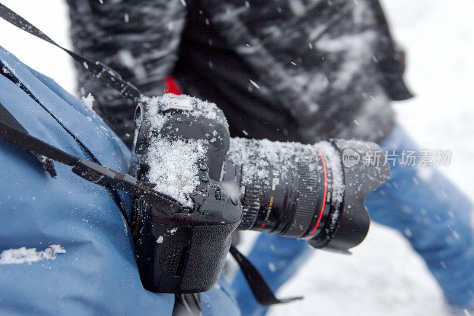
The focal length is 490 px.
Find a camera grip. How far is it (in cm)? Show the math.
Pixel: (183, 257)
Endpoints: (138, 266), (229, 246)
Size in the image = √((229 - 138)² + (266 - 246)²) = 93 px
Physical size ≈ 6.9 cm
Depth = focal length × physical size / size in the image = 490 × 6.9 / 93 = 36.4 cm
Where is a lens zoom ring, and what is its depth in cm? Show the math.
Pixel: (304, 201)
Endpoints: (298, 236), (307, 165)
Size in the image = √((307 - 298)² + (236 - 165)²) = 72 px
Physical size ≈ 6.6 cm
Depth = focal length × physical size / size in the image = 490 × 6.6 / 72 = 44.9 cm
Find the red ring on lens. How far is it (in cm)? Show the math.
Pixel: (324, 195)
Endpoints: (310, 237), (319, 149)
Size in the image = √((319 - 310)² + (237 - 149)²) = 88 px
Physical size ≈ 8.6 cm
Depth = focal length × physical size / size in the image = 490 × 8.6 / 88 = 47.9 cm
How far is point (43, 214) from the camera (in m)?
0.31
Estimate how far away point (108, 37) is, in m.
0.58
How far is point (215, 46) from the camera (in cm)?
64.3
